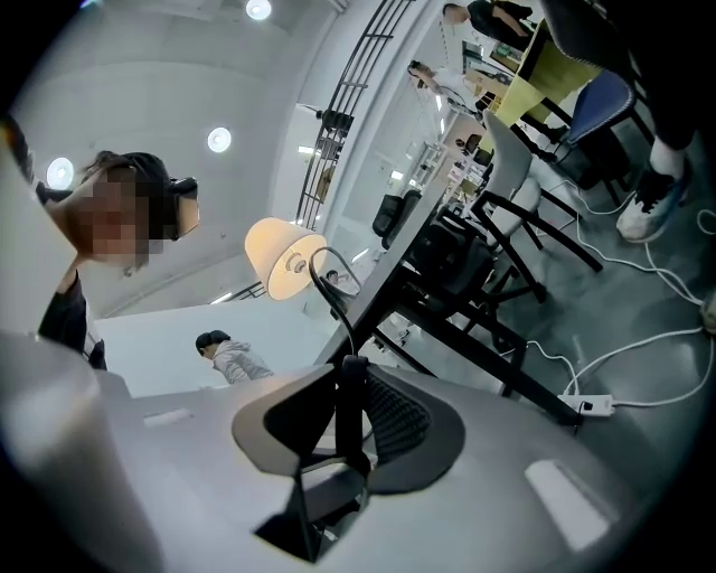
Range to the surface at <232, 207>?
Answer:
3.93 m.
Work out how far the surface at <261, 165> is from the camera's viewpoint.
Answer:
Its depth is about 3.64 m.
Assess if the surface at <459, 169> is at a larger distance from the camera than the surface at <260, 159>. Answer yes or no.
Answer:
No.
